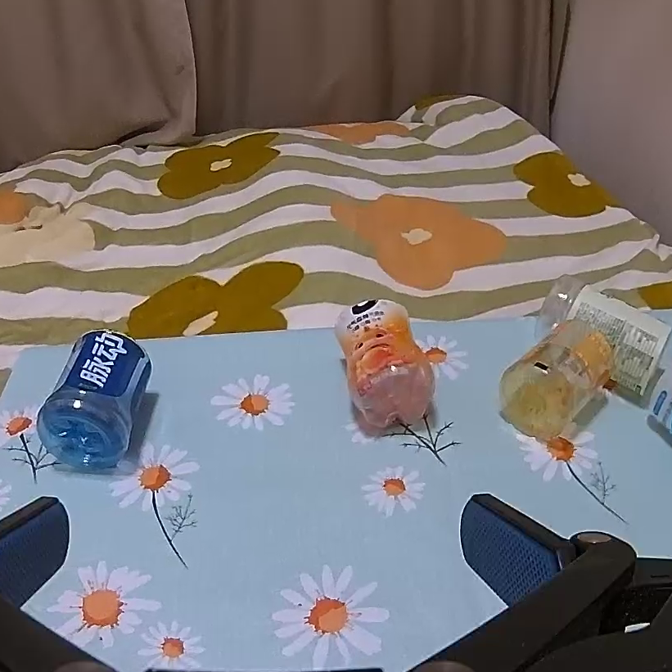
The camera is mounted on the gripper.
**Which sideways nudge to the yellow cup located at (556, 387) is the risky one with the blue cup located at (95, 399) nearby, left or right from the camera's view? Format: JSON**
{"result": "left"}

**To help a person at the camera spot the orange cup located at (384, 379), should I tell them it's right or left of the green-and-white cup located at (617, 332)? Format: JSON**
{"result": "left"}

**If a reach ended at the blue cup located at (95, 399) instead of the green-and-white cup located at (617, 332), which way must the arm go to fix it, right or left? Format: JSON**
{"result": "right"}

